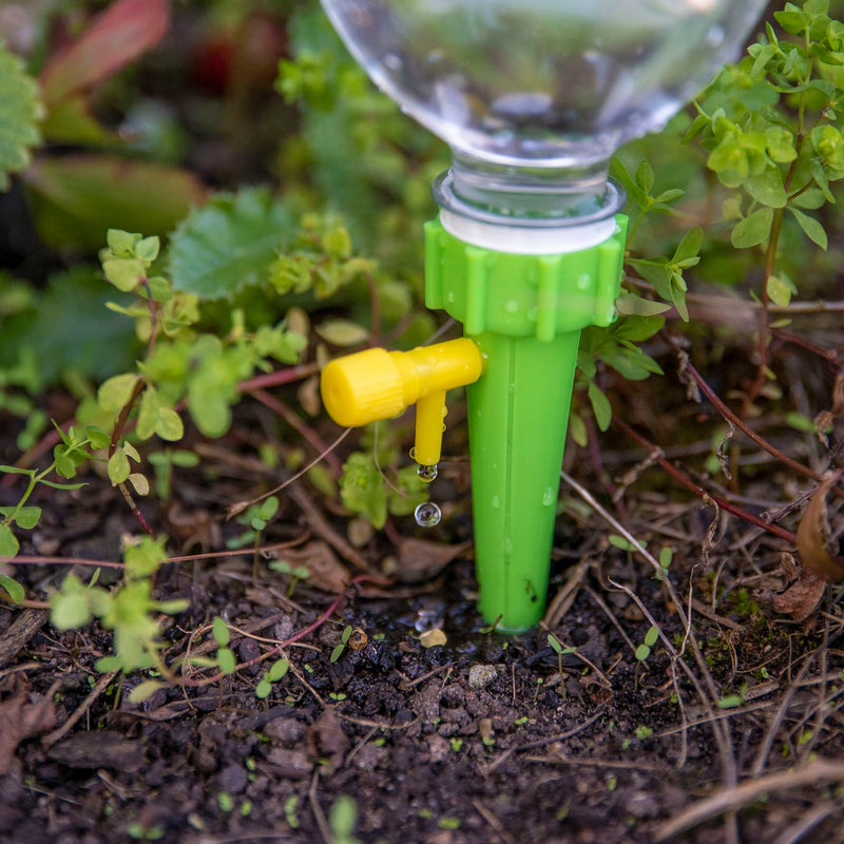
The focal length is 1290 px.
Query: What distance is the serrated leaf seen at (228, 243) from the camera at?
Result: It's roughly 12.1 inches from the lens.
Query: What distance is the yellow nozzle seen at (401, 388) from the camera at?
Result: It's roughly 9.2 inches from the lens.
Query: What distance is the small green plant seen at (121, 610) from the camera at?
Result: It's roughly 8.3 inches from the lens.
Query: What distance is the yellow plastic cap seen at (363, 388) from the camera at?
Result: It's roughly 9.0 inches from the lens.
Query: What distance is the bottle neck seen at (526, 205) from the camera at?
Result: It's roughly 8.9 inches from the lens.
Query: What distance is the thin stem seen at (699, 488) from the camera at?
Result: It's roughly 10.2 inches from the lens.
